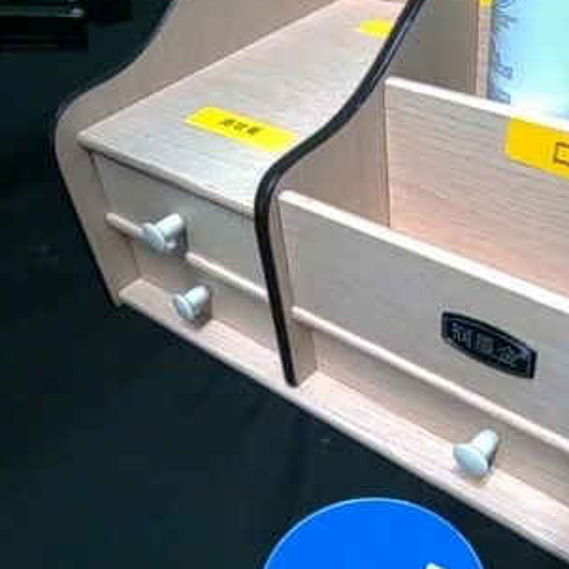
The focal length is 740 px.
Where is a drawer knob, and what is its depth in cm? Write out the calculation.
Location: (473, 456)
Endpoints: (459, 466), (499, 444)
Size in the image = √((499 - 459)² + (466 - 444)²) = 46 px
Actual size ≈ 1.4 cm
Depth = focal length · actual size / size in the image = 740 · 1.4 / 46 = 22.5 cm
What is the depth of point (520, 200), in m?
0.240
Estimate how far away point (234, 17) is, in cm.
33.0
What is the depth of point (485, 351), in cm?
20.6
